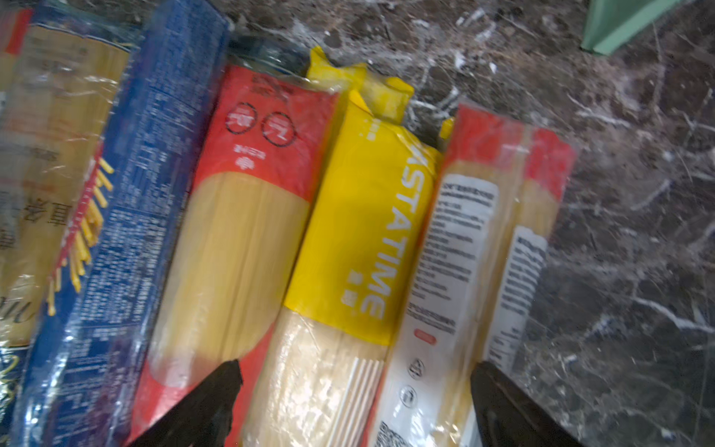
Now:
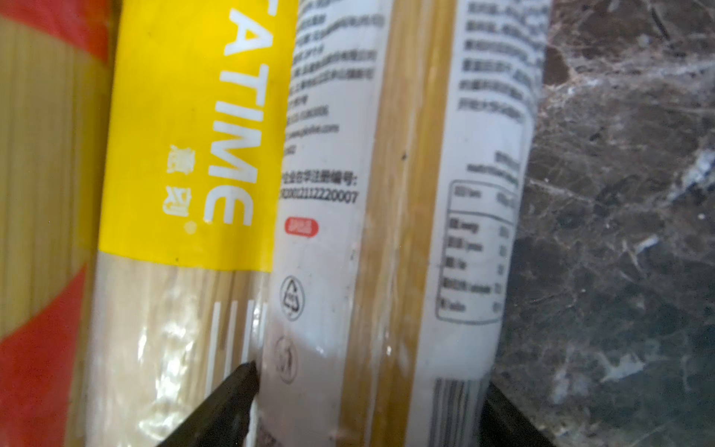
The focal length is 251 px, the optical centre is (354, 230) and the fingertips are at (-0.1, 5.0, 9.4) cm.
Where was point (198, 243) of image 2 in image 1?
[355, 322]
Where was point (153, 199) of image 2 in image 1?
[337, 294]
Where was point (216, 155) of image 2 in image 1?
[373, 279]
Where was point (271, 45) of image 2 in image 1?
[409, 228]
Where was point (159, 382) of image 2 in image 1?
[319, 392]
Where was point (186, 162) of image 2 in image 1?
[357, 279]
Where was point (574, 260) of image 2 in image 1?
[532, 359]
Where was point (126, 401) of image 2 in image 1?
[298, 399]
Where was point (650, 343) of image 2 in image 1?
[564, 415]
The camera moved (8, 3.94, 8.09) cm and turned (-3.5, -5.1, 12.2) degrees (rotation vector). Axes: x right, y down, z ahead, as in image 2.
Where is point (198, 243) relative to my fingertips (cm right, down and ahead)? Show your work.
In image 1: (355, 322)
Lens distortion: small
Without the rotation = (355, 322) rotated by (3.5, 5.1, -12.2) degrees = (395, 301)
Disparity in x = 395 − 198 = 197 px
Pixels from centre = 395 − 354 = 41 px
Depth = (focal length × move right − pixels from centre × move ahead) / disparity = (251 × 8 − 41 × 8.09) / 197 = (2008 − 331.69) / 197 = 1676.31 / 197 = 8.5 cm
Right of the camera = (x − centre x) × depth / focal length = (198 − 354) × 8.5 / 251 = -5.3 cm
Down from the camera = (y − centre y) × depth / focal length = (243 − 230) × 8.5 / 251 = 0.4 cm
From the fingertips = (right, down, depth) − fingertips = (-5.3, 0.4, 8.5) − (-0.1, 5.0, 9.4) = (-5.2, -4.6, -0.9) cm
Would closing now pinch that exact spot? no
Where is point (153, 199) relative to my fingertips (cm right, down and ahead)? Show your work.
In image 1: (337, 294)
Lens distortion: small
Without the rotation = (337, 294) rotated by (3.5, 5.1, -12.2) degrees = (371, 278)
Disparity in x = 371 − 153 = 218 px
Pixels from centre = 371 − 354 = 17 px
Depth = (focal length × move right − pixels from centre × move ahead) / disparity = (251 × 8 − 17 × 8.09) / 218 = (2008 − 137.53) / 218 = 1870.47 / 218 = 8.6 cm
Right of the camera = (x − centre x) × depth / focal length = (153 − 354) × 8.6 / 251 = -6.9 cm
Down from the camera = (y − centre y) × depth / focal length = (199 − 230) × 8.6 / 251 = -1.1 cm
From the fingertips = (right, down, depth) − fingertips = (-6.9, -1.1, 8.6) − (-0.1, 5.0, 9.4) = (-6.8, -6.1, -0.8) cm
Would closing now pinch that exact spot? no
